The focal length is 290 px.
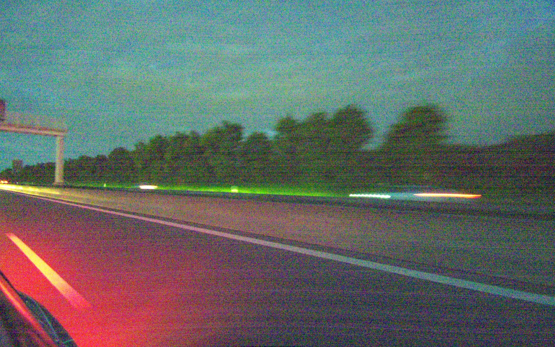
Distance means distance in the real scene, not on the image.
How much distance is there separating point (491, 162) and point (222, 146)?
34639 millimetres

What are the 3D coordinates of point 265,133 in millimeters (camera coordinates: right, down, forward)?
(-1213, -5634, 43089)

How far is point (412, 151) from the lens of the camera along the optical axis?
87.8 feet

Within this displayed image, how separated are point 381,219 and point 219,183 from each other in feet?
144

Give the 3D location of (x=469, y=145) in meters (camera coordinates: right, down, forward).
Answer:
(16.96, -2.30, 24.85)

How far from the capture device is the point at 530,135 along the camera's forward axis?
23.6 meters

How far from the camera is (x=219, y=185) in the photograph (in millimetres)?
47218

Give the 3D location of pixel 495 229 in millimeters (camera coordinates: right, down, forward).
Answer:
(3217, 799, 4167)

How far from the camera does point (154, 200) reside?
11.4m

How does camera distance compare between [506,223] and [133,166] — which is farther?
[133,166]

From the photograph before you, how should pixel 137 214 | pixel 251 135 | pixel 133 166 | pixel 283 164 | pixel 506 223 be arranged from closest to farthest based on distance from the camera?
pixel 506 223, pixel 137 214, pixel 283 164, pixel 251 135, pixel 133 166

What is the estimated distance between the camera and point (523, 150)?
22.1 m

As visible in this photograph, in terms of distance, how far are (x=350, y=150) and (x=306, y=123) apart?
7.39 m

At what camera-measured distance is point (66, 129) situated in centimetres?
2950

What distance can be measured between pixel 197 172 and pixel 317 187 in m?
26.3

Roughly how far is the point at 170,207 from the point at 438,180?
24.5m

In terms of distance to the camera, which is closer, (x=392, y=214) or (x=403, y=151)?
(x=392, y=214)

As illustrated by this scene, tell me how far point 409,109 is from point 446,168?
6104 mm

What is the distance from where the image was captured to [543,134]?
74.3ft

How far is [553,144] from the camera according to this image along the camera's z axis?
20914mm

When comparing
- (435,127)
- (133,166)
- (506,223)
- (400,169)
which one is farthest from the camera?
(133,166)

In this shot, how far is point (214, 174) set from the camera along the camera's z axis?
160ft
